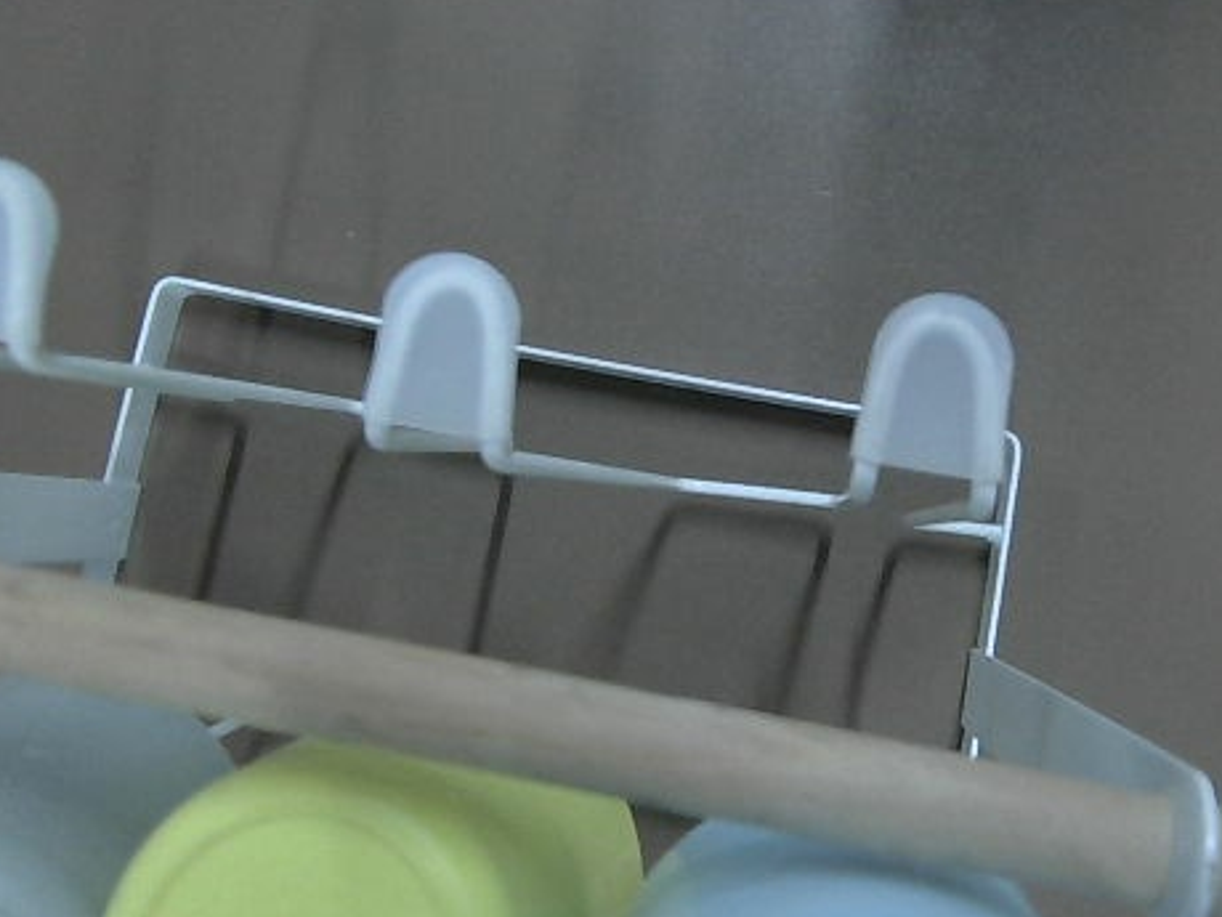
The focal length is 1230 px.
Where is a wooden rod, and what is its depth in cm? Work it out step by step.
Pixel: (285, 676)
Edges: (518, 772), (538, 671)
Size in pixels = √((538 - 518)² + (772 - 671)²) = 103 px
Actual size ≈ 1.2 cm
Depth = focal length × actual size / size in pixels = 1230 × 1.2 / 103 = 14.3 cm
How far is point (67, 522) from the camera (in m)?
0.293
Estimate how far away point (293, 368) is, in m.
0.327
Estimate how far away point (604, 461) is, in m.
0.324
